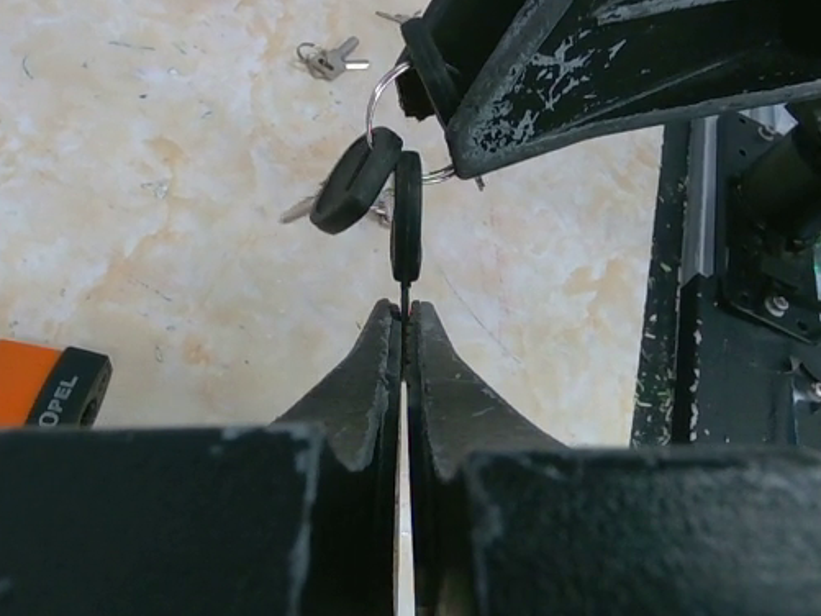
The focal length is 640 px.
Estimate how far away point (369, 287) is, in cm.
32.1
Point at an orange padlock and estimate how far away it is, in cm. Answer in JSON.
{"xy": [22, 384], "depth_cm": 22.7}
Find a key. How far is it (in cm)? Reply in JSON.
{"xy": [353, 187], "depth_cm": 12.0}
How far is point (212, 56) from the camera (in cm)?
37.5
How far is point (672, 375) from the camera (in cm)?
35.6
